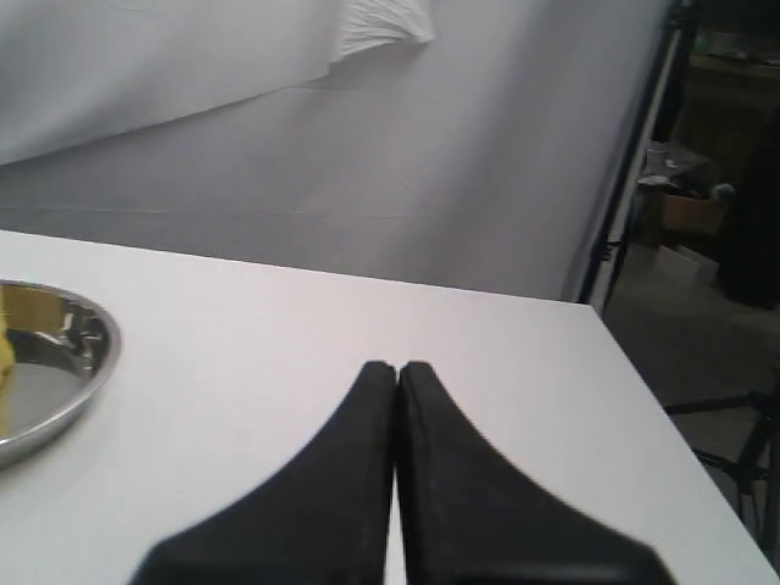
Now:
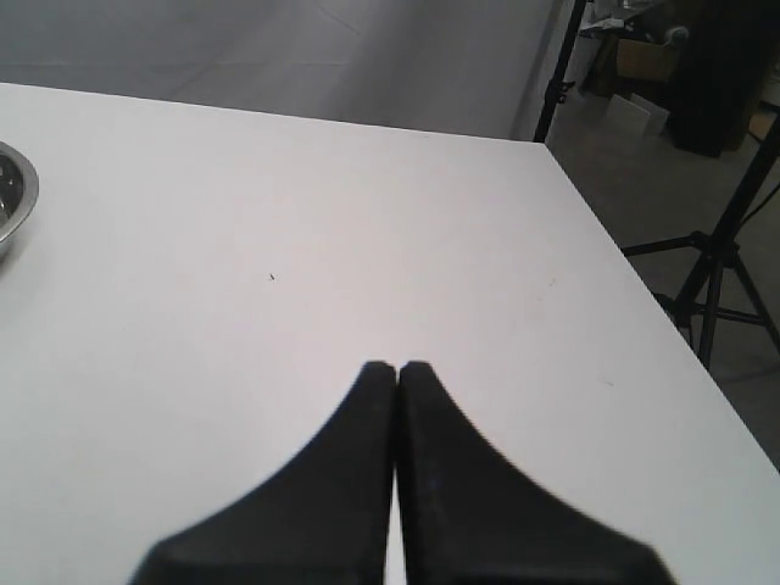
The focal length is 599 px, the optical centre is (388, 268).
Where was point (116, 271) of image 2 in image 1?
[184, 428]
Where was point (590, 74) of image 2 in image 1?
[635, 225]
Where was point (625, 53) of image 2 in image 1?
[671, 207]
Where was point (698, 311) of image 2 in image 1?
[762, 476]
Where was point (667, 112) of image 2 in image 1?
[716, 264]
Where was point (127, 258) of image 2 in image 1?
[195, 416]
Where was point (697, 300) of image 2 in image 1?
[759, 463]
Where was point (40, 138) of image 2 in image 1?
[128, 294]
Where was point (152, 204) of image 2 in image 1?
[221, 360]
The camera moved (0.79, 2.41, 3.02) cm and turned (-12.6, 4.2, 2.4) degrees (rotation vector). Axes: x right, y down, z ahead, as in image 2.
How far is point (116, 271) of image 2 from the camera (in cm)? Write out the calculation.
In image 1: (184, 428)
Lens distortion: small
Corrected for the turn = (184, 428) rotated by (12.6, -4.2, -2.4) degrees = (146, 304)
Disparity in y = 304 − 271 = 33 px
Pixels from centre = 304 − 268 = 36 px
Depth = (focal length × move down − pixels from centre × move ahead) / disparity = (599 × 2.41 − 36 × 3.02) / 33 = (1443.59 − 108.72) / 33 = 1334.87 / 33 = 40.5 cm
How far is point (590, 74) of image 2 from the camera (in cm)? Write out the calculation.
In image 1: (635, 225)
Lens distortion: small
Corrected for the turn = (635, 225) rotated by (12.6, -4.2, -2.4) degrees = (589, 82)
Disparity in y = 82 − 74 = 8 px, too small to triangulate
Depth ≈ 351.9 cm
